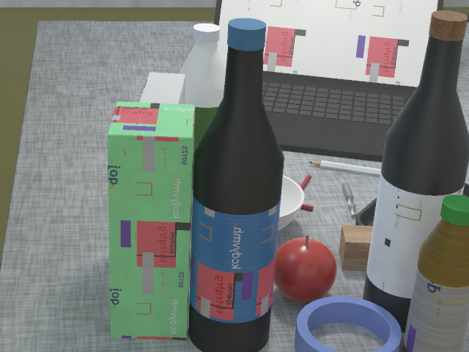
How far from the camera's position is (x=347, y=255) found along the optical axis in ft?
3.030

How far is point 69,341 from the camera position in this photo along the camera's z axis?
804mm

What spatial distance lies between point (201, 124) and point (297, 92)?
37.1 cm

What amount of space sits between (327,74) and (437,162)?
0.638 m

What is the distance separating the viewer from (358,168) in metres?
1.129

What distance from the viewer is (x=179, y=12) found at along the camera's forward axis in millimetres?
3993

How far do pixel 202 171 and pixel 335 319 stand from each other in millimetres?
225

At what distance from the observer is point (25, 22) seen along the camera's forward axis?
3752 mm

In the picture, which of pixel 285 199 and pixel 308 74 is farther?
pixel 308 74

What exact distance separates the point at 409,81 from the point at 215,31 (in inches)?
19.25

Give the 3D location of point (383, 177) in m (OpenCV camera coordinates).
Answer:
(0.135, 0.002, 0.798)

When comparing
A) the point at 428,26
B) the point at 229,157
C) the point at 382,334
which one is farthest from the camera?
the point at 428,26

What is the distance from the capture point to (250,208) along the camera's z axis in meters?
0.724

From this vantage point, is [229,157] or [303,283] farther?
[303,283]

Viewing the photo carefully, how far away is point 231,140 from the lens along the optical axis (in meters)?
0.707

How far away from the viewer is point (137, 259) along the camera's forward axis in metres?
0.772

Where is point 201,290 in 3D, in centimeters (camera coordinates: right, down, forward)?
(-2.9, 10.1, 77.4)
